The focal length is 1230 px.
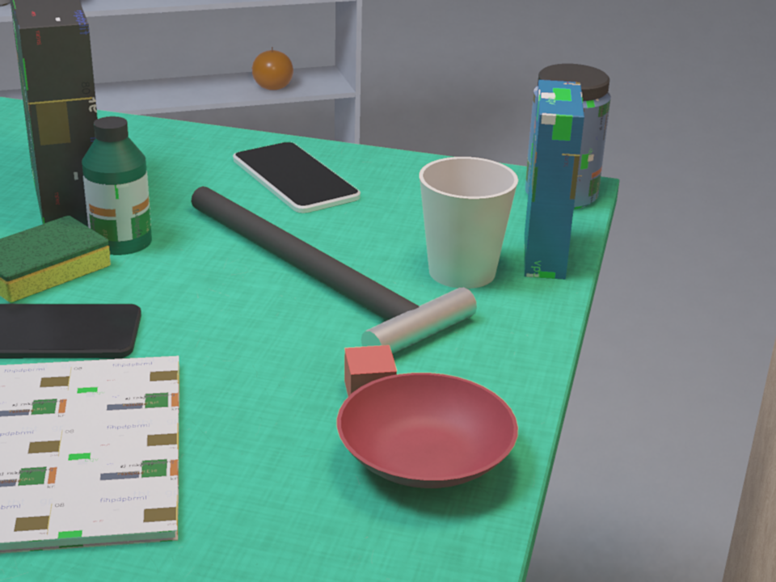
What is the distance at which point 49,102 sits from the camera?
112.0 centimetres

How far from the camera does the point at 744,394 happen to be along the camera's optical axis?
230.4 cm

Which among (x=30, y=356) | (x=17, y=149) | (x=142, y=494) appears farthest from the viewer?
(x=17, y=149)

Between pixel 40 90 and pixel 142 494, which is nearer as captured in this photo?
pixel 142 494

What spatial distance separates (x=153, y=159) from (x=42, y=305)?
1.087 feet

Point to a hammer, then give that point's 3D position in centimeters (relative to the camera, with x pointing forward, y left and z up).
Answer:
(343,279), at (108.1, 3.9, 1.0)

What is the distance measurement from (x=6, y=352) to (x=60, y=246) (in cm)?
14.6

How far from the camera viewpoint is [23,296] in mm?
1076

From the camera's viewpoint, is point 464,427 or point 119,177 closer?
point 464,427

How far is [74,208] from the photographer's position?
117.8 cm

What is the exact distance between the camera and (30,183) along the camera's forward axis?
1.282 meters

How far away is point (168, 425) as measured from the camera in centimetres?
90.8

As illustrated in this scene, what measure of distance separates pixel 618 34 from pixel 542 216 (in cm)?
320.6

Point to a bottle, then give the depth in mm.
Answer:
(117, 187), 1118 mm

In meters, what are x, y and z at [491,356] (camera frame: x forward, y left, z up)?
(1.019, -0.086, -0.055)

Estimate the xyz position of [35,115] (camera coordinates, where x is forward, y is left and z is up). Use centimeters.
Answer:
(112.2, 32.1, 16.0)

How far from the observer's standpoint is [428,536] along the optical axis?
0.825m

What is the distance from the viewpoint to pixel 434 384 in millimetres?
938

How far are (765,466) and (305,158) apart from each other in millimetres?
588
